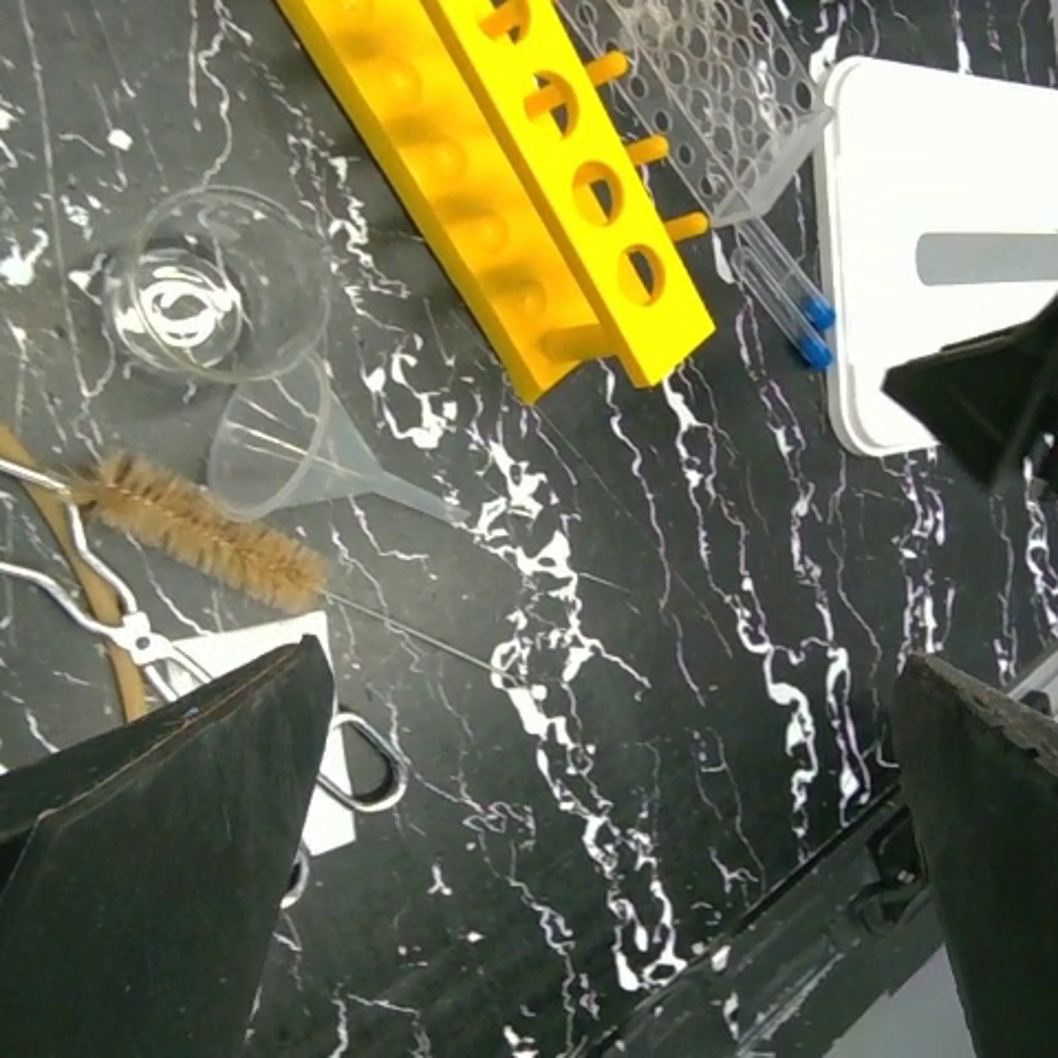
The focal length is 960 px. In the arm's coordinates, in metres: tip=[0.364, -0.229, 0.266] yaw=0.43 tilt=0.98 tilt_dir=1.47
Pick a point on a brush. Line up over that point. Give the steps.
Brush: at (144, 501)
Spot straight below the gripper: (216, 546)
Gap right in the image ≈ -0.022 m
Gap up in the image ≈ 0.017 m
Image right, in the arm's axes = (cos(yaw), sin(yaw)) = (cos(0.43), sin(0.43)) = (0.909, 0.417)
Image up, in the arm's axes = (-sin(yaw), cos(yaw)) = (-0.417, 0.909)
Move = gap right × image right + gap up × image up = -0.022 × (0.909, 0.417) + 0.017 × (-0.417, 0.909) = (-0.027, 0.006) m
Goal = tip + move = (0.364, -0.229) + (-0.027, 0.006) = (0.337, -0.223) m
Length of the move = √((-0.027)² + 0.006²) = 0.028 m
Lined up before moving (within 0.02 m)? 0.028 ≥ 0.02, so no
